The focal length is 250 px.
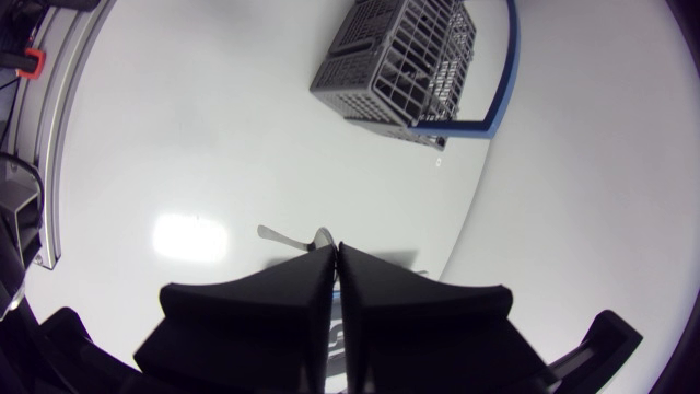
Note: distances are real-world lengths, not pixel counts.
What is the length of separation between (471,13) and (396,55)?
0.491 meters

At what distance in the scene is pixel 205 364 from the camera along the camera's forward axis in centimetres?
3.2

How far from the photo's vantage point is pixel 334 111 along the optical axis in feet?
1.073

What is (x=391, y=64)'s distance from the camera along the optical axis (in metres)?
0.218

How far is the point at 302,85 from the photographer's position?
29.1 centimetres

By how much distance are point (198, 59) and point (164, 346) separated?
0.888ft

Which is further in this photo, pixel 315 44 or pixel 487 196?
pixel 487 196

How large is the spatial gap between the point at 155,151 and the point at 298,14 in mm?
233

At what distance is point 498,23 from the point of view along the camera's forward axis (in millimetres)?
565

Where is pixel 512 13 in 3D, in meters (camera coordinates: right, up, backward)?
(0.190, 0.188, -0.174)

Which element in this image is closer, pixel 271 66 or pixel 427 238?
pixel 271 66

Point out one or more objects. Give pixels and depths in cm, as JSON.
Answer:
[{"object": "thin silvery utensil", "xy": [272, 233], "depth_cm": 32.4}]

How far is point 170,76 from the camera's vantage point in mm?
198

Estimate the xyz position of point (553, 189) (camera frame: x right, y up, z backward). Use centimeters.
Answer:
(58.6, -1.5, -49.4)

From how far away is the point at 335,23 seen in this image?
0.287 meters

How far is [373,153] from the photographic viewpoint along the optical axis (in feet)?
1.276

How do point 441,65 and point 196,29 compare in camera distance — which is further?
point 441,65

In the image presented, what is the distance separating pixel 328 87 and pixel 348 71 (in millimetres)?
32
